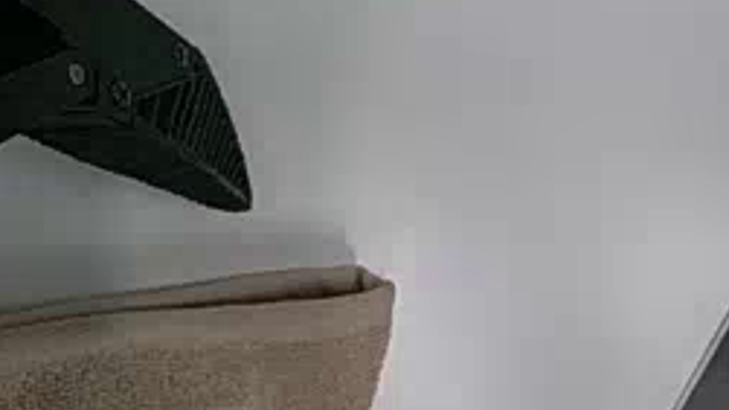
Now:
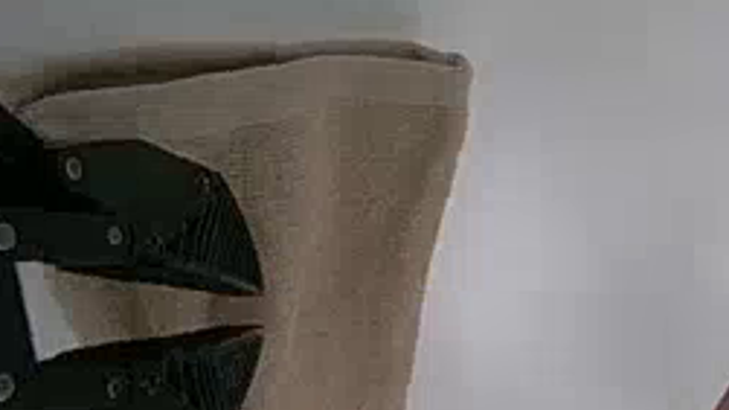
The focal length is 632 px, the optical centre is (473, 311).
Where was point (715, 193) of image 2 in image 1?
[576, 365]
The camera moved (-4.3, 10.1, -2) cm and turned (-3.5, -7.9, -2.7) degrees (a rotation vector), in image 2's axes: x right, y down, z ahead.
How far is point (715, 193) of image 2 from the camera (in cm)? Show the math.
In image 1: (576, 365)
Lens distortion: small
Without the rotation = (576, 365) rotated by (3.5, 7.9, 2.7) degrees = (666, 334)
Parallax in y = 334 - 193 = 141 px
Pixels from centre = 334 - 311 = 23 px
Depth = (focal length * move down - pixels from centre * move ahead) / parallax = (632 * 10.1 - 23 * (-2)) / 141 = (6383.2 - (-46)) / 141 = 6429.2 / 141 = 45.6 cm
